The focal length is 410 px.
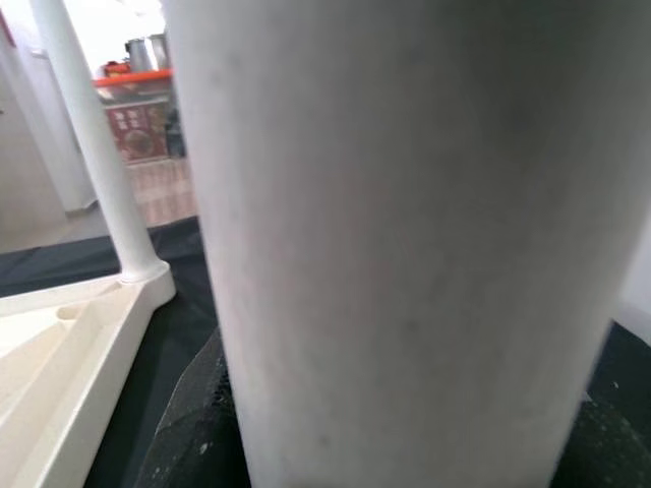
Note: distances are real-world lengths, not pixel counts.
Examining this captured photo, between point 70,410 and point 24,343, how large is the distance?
10.3 cm

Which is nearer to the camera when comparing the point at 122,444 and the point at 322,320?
the point at 322,320

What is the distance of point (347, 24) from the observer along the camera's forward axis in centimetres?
4.6

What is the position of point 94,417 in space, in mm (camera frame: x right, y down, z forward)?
(-152, 117, 272)

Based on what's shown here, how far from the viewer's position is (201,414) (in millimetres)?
65

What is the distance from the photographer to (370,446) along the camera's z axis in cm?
6.1

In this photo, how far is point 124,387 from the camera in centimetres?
31.9

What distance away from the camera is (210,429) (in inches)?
2.48

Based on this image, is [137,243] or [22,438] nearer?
[22,438]

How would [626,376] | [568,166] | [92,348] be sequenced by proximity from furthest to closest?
1. [92,348]
2. [626,376]
3. [568,166]

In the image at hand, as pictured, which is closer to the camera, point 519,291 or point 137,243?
point 519,291

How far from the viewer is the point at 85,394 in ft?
0.894

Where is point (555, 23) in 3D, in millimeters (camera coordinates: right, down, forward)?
(25, -23, 44)

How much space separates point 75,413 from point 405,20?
300 millimetres

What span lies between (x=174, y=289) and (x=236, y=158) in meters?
0.434

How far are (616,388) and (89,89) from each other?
1.534ft

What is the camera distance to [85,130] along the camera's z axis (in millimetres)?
376

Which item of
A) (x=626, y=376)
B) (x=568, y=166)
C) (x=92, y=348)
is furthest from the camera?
(x=92, y=348)

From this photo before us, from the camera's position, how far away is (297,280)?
55 millimetres

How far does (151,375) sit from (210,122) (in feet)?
1.071

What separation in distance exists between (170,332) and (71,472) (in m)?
0.154

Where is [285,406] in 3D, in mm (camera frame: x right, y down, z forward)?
(-6, 25, 61)

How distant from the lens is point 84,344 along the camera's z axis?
36.2 centimetres
